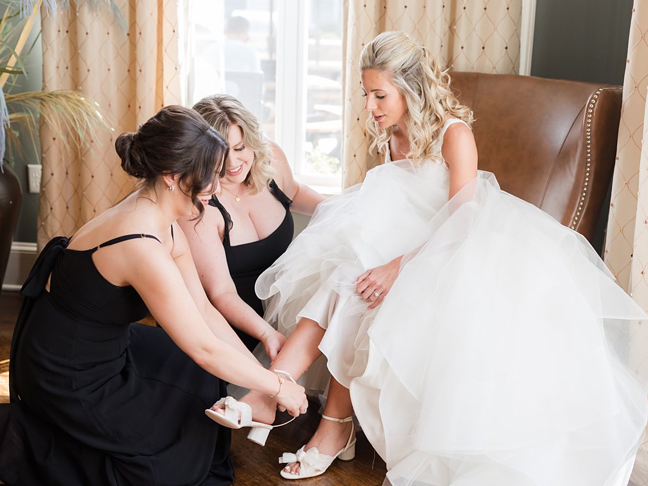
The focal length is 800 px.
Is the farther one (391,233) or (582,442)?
(391,233)

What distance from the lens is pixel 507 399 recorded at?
1.86 m

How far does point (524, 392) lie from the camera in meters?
1.87

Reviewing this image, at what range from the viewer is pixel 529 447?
6.05 feet

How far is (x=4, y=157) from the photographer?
3198mm

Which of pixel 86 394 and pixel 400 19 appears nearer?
pixel 86 394

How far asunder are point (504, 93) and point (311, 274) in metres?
0.98

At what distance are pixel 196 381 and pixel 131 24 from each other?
1.76m

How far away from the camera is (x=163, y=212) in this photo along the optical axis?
6.17 feet

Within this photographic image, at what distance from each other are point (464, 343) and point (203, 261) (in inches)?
31.5

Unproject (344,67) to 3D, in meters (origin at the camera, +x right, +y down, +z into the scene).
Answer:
(0.08, -0.69, 3.12)

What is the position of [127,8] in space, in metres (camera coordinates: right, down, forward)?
(-0.80, -0.96, 3.26)

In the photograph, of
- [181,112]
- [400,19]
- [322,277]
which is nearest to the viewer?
[181,112]

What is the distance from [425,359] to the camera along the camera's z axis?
6.34 feet

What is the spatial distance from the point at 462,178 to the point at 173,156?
904 mm

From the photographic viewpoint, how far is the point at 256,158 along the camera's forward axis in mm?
2405

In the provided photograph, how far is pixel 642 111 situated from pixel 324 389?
123cm

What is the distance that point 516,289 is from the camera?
6.46 feet

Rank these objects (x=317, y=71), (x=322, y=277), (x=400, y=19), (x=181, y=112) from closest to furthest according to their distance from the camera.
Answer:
1. (x=181, y=112)
2. (x=322, y=277)
3. (x=400, y=19)
4. (x=317, y=71)

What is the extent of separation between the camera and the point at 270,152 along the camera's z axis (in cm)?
246

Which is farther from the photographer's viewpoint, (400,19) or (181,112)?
(400,19)

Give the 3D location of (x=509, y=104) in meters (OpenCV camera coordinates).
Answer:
(0.62, -0.47, 2.68)

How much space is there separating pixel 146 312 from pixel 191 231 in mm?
362
